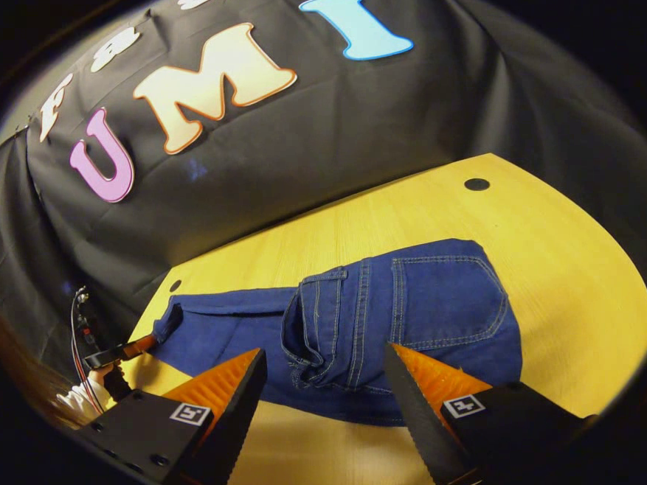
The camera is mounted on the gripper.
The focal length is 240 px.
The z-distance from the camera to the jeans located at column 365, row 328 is 21.7cm.
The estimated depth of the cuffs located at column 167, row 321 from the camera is 38.3cm.
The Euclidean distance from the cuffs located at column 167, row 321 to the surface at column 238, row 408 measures 43.1cm.
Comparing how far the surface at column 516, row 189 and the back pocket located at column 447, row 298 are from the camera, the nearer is the back pocket located at column 447, row 298.
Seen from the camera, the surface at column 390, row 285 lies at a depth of 24.1cm.
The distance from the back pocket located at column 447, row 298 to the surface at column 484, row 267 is 6.0cm.
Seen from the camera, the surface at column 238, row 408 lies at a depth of 7.3cm.
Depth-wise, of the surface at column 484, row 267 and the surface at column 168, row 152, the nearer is the surface at column 484, row 267.
